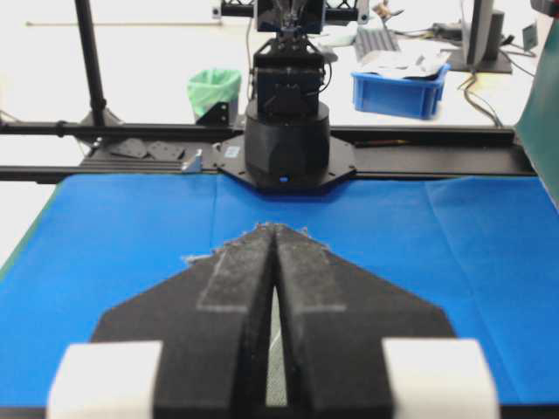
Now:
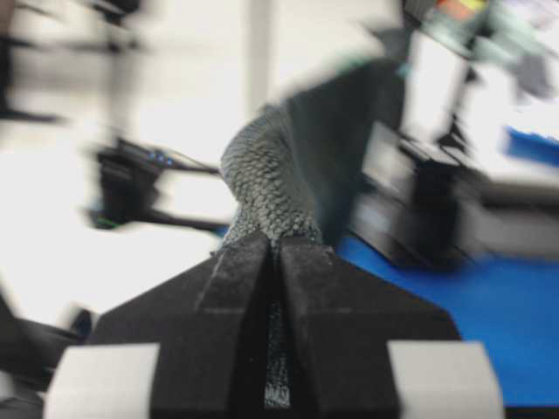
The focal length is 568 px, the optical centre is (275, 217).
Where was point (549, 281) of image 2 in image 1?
[428, 198]
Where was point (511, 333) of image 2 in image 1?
[393, 240]
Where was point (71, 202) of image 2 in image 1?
out of view
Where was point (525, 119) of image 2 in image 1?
[391, 73]
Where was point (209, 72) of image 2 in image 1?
[65, 61]
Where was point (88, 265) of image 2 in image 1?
out of view
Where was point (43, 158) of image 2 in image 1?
out of view
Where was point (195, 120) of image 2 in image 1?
[45, 97]
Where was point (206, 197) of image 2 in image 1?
[50, 153]
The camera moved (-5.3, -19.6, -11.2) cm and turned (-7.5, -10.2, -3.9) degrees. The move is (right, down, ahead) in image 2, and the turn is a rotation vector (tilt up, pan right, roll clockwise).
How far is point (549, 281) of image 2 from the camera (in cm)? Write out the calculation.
Same point in image 1: (428, 198)
Lens distortion: small
Corrected for the turn = (428, 198) rotated by (7.5, 10.2, 3.9) degrees = (550, 134)
Disparity in y = 134 − 281 = -147 px
Pixels from centre = 134 − 217 = -83 px
Depth = (focal length × move down − pixels from centre × move ahead) ÷ disparity = (568 × (-19.6) − (-83) × (-11.2)) ÷ (-147) = (-11132.8 − 929.6) ÷ (-147) = -12062.4 ÷ (-147) = 82.1 cm
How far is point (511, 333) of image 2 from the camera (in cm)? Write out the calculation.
Same point in image 1: (393, 240)
Lens distortion: small
Corrected for the turn = (393, 240) rotated by (7.5, 10.2, 3.9) degrees = (505, 177)
Disparity in y = 177 − 333 = -156 px
Pixels from centre = 177 − 217 = -40 px
Depth = (focal length × move down − pixels from centre × move ahead) ÷ disparity = (568 × (-19.6) − (-40) × (-11.2)) ÷ (-156) = (-11132.8 − 448) ÷ (-156) = -11580.8 ÷ (-156) = 74.2 cm
